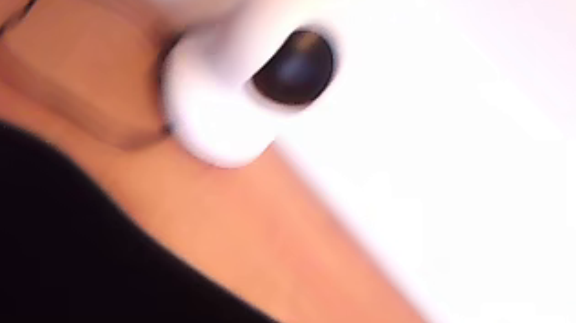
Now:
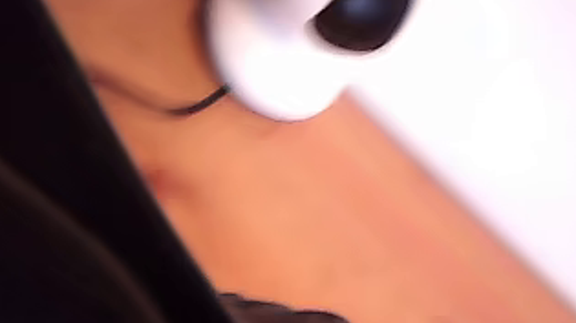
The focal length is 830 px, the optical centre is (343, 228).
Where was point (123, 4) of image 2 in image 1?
[94, 49]
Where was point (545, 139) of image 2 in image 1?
[440, 203]
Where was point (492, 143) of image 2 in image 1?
[396, 202]
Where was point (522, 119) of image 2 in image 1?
[421, 184]
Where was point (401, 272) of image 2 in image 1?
[306, 301]
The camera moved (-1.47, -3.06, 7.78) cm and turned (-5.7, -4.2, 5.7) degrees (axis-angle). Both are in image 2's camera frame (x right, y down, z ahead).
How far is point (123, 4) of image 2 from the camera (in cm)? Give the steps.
In image 1: (94, 49)
Lens distortion: small
With the camera's turn undone = (94, 49) rotated by (5.7, 4.2, -5.7) degrees = (133, -12)
Parallax in y = -12 - 4 = -16 px
Pixels from centre = -12 - 228 = -240 px
Depth = (focal length * move down - pixels from centre * move ahead) / parallax = (830 * (-3.06) - (-240) * 7.78) / (-16) = (-2539.8 - (-1867.2)) / (-16) = -672.6 / (-16) = 42.0 cm
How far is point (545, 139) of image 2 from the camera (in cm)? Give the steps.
In image 1: (440, 203)
Lens distortion: small
With the camera's turn undone = (440, 203) rotated by (5.7, 4.2, -5.7) degrees = (496, 106)
Parallax in x = 496 - 545 = -49 px
Pixels from centre = 496 - 343 = 153 px
Depth = (focal length * move right - pixels from centre * move ahead) / parallax = (830 * (-1.47) - 153 * 7.78) / (-49) = (-1220.1 - 1190.34) / (-49) = -2410.44 / (-49) = 49.2 cm
